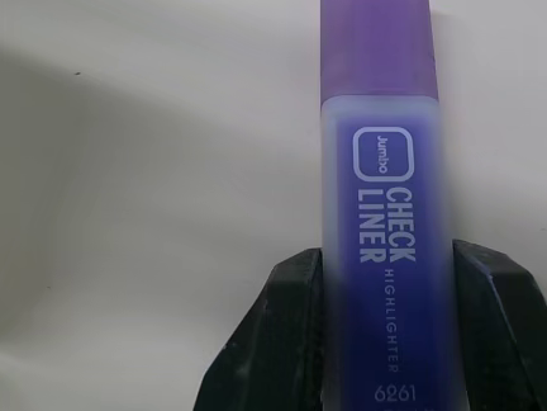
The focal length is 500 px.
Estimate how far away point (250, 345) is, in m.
0.068
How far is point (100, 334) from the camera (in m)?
0.106
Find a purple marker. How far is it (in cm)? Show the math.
Location: (384, 284)
Opposite edges: (323, 239), (451, 238)
Span in pixels = sqrt((451 - 323)**2 + (239 - 238)**2) = 128 px
Real span ~ 2.3 cm
Distance = focal length * real span / span in pixels = 500 * 2.3 / 128 = 9.0 cm
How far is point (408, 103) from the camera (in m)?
0.098
